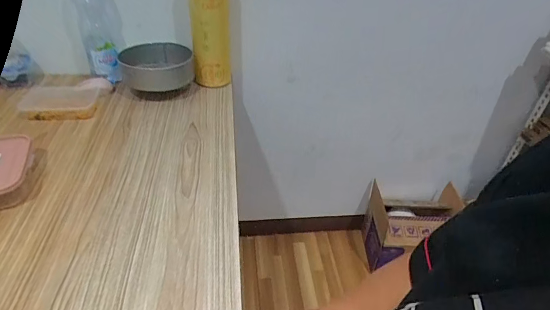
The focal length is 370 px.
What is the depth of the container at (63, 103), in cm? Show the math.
Endpoints: (18, 103), (96, 103)
Real size ≈ 19.8 cm
Size in the image = 96 - 18 = 78 px
Depth = focal length · real size / size in the image = 370 · 19.8 / 78 = 93.9 cm
